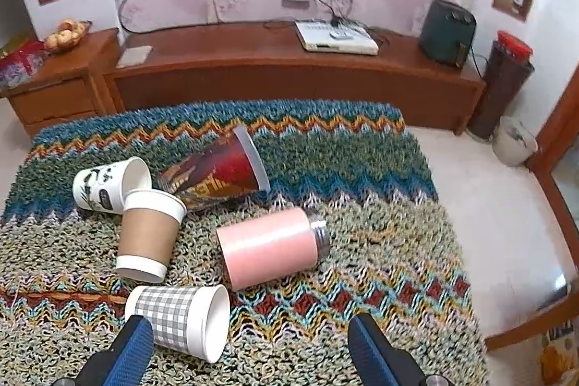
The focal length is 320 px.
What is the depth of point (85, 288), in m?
0.339
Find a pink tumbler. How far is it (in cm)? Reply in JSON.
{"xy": [277, 245], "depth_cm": 30.0}
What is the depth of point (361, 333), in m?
0.105
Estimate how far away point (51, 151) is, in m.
0.469
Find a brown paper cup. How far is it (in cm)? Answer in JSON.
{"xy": [152, 219], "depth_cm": 31.3}
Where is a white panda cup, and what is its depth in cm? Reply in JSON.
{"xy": [100, 189], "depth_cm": 34.7}
